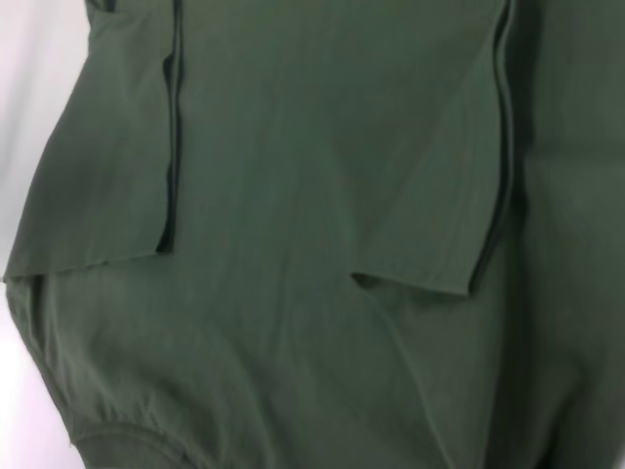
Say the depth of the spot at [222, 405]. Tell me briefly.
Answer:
Somewhere near 31.1 centimetres.
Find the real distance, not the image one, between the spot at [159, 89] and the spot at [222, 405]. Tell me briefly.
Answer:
Roughly 21.5 centimetres.
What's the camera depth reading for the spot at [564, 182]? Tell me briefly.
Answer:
Maybe 21.5 centimetres.
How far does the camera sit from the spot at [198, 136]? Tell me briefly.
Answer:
It's 36.6 centimetres away.
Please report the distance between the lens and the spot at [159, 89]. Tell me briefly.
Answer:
That's 40.0 centimetres.
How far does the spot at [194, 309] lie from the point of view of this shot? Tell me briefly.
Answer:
It's roughly 34.0 centimetres from the lens.
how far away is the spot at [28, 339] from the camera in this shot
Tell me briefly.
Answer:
It's 48.2 centimetres away.
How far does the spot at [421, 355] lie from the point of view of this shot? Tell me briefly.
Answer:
23.9 centimetres, roughly.
